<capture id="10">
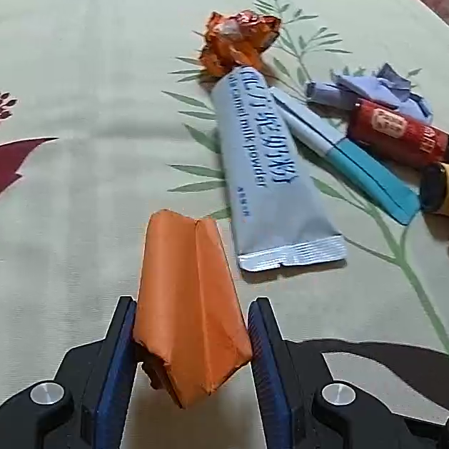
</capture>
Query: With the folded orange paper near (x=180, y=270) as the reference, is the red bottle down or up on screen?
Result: up
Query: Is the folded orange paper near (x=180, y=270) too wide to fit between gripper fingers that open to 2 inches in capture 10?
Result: nope
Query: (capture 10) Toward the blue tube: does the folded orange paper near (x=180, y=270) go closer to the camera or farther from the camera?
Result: farther
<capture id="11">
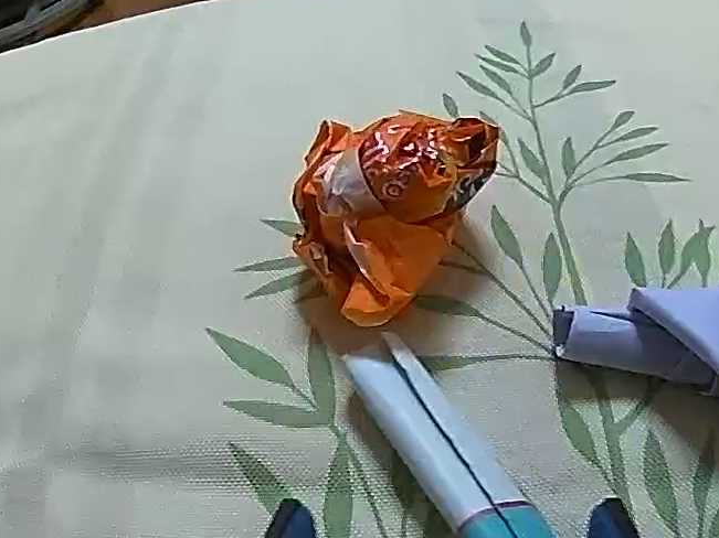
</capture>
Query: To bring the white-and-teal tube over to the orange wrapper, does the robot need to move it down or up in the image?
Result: up
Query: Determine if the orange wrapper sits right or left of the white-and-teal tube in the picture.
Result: left
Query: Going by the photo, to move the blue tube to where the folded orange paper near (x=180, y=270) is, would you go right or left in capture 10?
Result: left
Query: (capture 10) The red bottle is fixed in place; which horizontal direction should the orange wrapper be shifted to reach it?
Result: right
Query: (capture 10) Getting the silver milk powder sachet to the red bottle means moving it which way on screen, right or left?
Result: right
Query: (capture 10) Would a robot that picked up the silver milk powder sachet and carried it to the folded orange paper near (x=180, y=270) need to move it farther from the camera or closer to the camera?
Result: closer
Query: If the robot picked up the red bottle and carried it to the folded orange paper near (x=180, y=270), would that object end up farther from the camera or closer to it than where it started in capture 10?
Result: closer
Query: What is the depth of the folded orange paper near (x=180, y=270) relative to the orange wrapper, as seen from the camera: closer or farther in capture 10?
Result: closer
